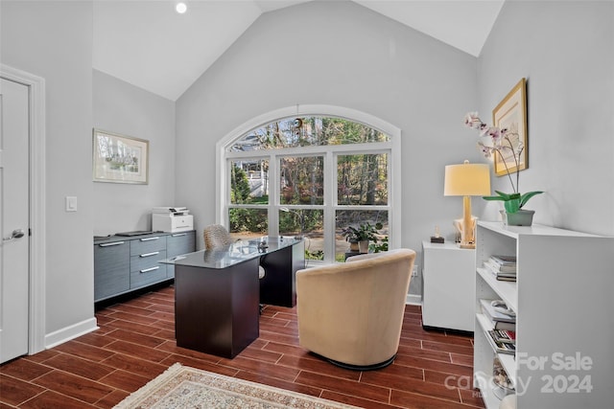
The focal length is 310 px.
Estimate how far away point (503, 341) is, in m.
1.503
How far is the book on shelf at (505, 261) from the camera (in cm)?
163.8
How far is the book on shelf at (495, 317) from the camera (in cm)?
160.4
